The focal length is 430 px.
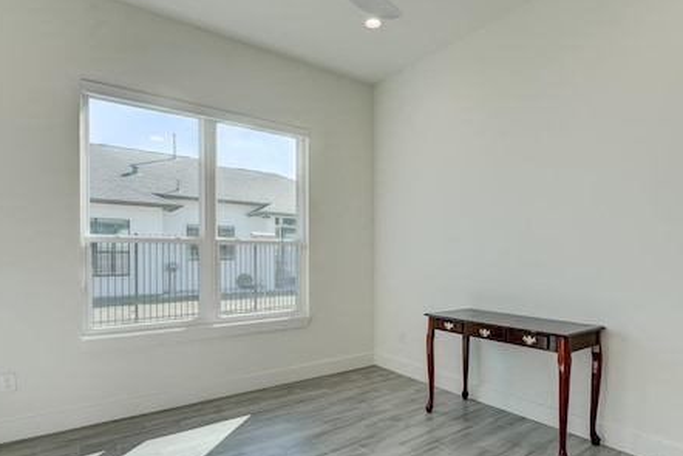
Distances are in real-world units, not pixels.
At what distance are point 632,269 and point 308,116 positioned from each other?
9.89ft

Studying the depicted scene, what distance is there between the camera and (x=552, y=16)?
2956 mm

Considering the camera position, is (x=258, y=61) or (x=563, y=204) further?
(x=258, y=61)

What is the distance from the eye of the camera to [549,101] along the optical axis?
116 inches

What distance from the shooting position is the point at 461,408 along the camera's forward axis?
3176 mm

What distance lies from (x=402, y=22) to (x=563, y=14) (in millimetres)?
1173

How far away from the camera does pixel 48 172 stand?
301cm

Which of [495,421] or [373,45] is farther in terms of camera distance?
[373,45]

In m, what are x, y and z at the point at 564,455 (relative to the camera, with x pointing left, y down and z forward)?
(-1.27, 1.29, 2.26)

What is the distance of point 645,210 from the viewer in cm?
240

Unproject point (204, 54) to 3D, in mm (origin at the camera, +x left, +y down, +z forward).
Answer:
(1091, -1393, 3647)

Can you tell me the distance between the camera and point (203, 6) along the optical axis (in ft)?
10.9

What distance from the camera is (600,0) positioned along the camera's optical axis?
2.68m

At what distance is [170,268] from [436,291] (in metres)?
2.25

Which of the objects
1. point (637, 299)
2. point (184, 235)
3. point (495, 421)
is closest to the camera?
point (637, 299)

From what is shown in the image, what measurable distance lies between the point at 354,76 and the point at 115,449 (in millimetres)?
3745

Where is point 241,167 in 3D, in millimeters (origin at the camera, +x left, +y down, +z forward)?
(864, -522, 3892)

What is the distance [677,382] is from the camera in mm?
2217

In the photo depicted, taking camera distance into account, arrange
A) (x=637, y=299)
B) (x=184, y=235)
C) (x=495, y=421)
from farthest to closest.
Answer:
(x=184, y=235)
(x=495, y=421)
(x=637, y=299)

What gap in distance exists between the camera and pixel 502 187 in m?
3.25

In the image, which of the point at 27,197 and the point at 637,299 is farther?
the point at 27,197

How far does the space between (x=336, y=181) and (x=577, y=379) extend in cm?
275

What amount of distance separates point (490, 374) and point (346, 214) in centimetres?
208
